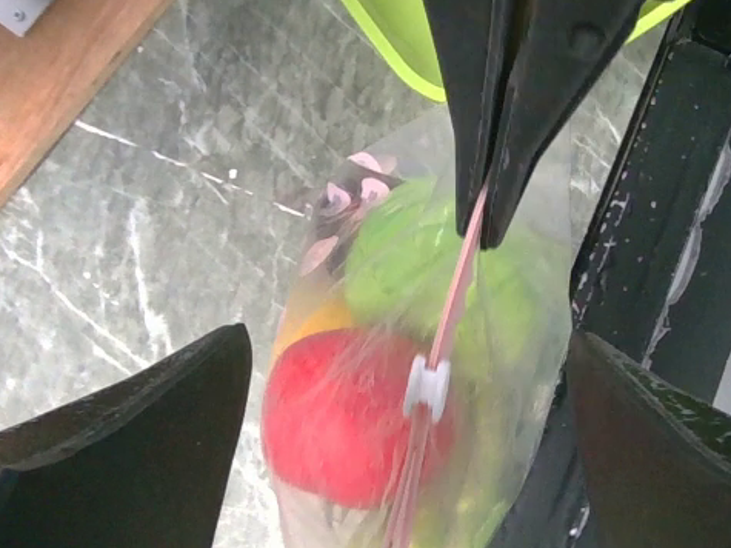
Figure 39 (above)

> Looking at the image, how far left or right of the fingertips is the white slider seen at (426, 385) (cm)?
right: 0.4
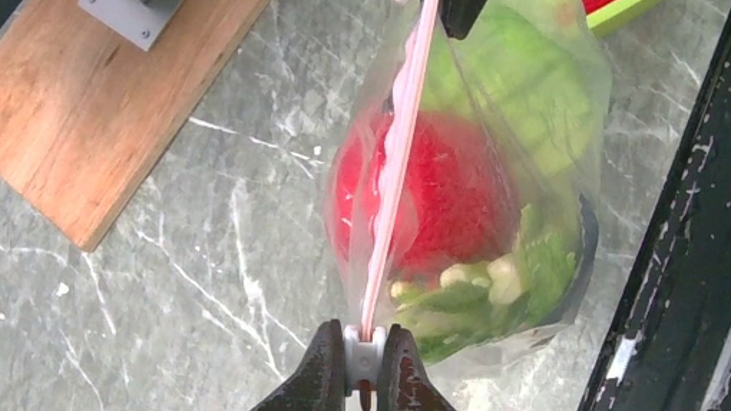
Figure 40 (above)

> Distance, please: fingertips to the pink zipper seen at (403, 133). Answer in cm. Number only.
4.9
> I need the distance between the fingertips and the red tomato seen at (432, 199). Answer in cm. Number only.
5.0
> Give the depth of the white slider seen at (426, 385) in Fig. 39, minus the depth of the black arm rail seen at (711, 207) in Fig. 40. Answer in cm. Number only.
-24.5
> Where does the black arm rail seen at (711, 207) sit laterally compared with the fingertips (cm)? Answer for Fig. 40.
right: 21.3
